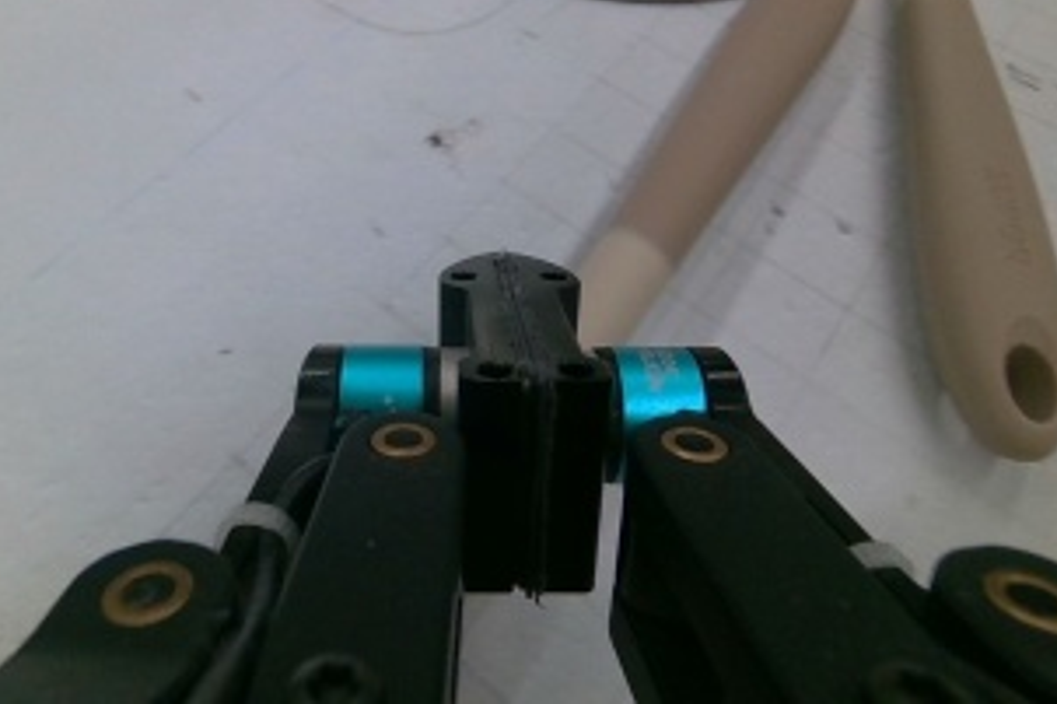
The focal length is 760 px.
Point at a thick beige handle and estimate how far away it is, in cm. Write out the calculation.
Position in the image: (775, 47)
Opposite edges: (675, 116), (747, 166)
Apparent span = √((747 − 675)² + (166 − 116)²) = 88 px
Physical span ≈ 1.9 cm
Depth = focal length × physical span / apparent span = 760 × 1.9 / 88 = 16.4 cm
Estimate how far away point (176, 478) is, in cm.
13.1
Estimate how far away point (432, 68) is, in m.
0.181
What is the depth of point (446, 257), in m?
0.155
